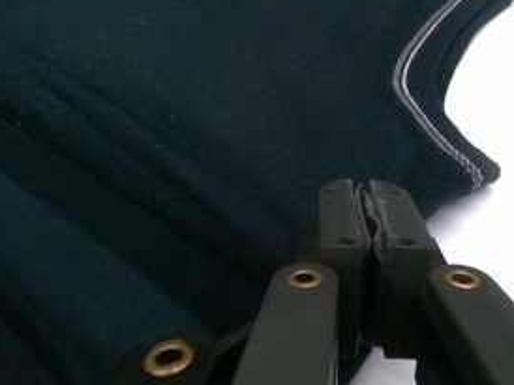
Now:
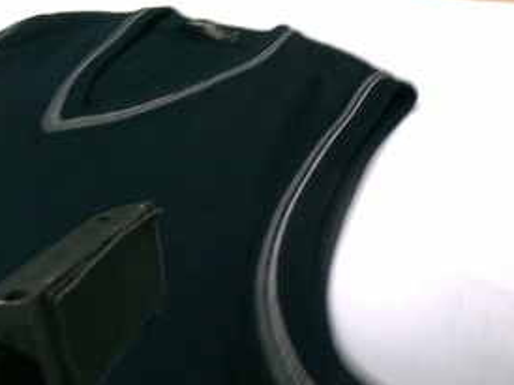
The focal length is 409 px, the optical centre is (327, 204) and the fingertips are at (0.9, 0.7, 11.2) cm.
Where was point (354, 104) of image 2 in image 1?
out of view
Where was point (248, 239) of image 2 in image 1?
[380, 65]
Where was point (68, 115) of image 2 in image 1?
out of view
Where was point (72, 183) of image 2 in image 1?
[225, 25]
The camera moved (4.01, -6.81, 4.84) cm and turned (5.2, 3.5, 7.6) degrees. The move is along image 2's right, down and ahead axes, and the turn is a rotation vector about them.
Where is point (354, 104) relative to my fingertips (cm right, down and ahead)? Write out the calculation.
In image 1: out of view, so can't triangulate
Depth by eye ~ 24.3 cm
Right of the camera = (x - centre x) * depth / focal length = (354 - 327) * 24.3 / 409 = 1.6 cm
Down from the camera = (y - centre y) * depth / focal length = (104 - 204) * 24.3 / 409 = -5.9 cm
From the fingertips = (right, down, depth) - fingertips = (1.6, -5.9, 24.3) - (0.9, 0.7, 11.2) = (0.7, -6.6, 13.1) cm
Between the fingers? no
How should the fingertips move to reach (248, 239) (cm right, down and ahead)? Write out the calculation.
In image 1: (380, 65)
Lens distortion: small
Corrected for the turn = (380, 65) rotated by (-5.2, -3.5, -7.6) degrees = (338, 102)
Parallax in y = 102 - 239 = -137 px
Pixels from centre = 102 - 204 = -102 px
Depth = (focal length * move down - pixels from centre * move ahead) / parallax = (409 * (-6.81) - (-102) * 4.84) / (-137) = (-2785.29 - (-493.68)) / (-137) = -2291.61 / (-137) = 16.7 cm
Right of the camera = (x - centre x) * depth / focal length = (248 - 327) * 16.7 / 409 = -3.2 cm
Down from the camera = (y - centre y) * depth / focal length = (239 - 204) * 16.7 / 409 = 1.4 cm
From the fingertips = (right, down, depth) - fingertips = (-3.2, 1.4, 16.7) - (0.9, 0.7, 11.2) = (-4.1, 0.7, 5.5) cm
Between the fingers? no
